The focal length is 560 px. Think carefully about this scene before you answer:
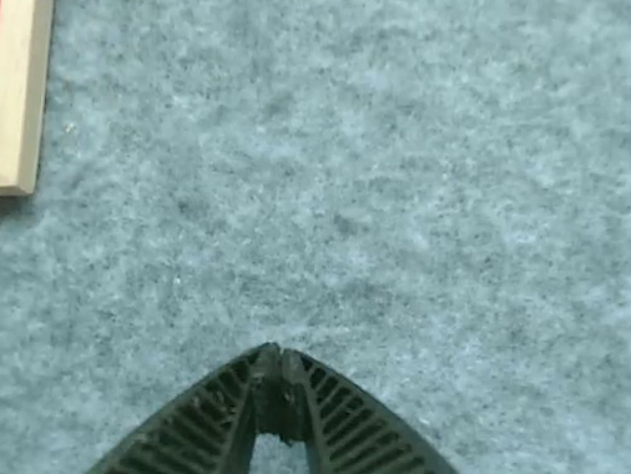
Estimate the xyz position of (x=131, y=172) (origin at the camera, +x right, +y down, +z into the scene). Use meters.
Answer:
(-0.048, -0.017, 0.146)

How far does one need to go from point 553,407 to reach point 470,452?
0.072 feet

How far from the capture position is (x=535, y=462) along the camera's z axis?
0.423ft

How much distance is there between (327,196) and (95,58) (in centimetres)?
7.3

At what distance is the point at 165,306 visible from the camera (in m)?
0.139

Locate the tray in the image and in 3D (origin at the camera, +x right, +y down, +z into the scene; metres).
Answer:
(19, 104), at (-0.073, -0.033, 0.141)

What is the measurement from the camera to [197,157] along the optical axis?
0.146 meters

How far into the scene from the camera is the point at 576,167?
14.0cm

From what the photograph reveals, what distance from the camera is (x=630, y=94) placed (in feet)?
0.469

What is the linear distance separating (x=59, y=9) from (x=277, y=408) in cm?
12.2

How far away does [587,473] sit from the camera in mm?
128

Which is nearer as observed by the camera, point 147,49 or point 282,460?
point 282,460

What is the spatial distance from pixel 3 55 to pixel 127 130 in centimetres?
3.5

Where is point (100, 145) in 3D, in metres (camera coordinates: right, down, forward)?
(-0.056, -0.024, 0.148)

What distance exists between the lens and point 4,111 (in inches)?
5.58

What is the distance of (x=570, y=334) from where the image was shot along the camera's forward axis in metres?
0.133
